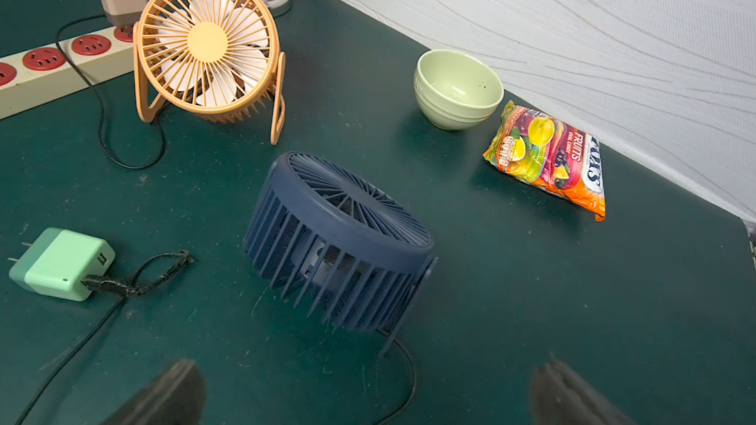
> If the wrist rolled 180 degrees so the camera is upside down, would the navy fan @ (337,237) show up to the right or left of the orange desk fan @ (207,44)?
left
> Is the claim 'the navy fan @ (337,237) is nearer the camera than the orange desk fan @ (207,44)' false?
no
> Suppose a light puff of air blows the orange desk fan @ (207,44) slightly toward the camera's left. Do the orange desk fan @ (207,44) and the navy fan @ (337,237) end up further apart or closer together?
further apart
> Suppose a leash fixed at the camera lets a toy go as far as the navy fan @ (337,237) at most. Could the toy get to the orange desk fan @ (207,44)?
no
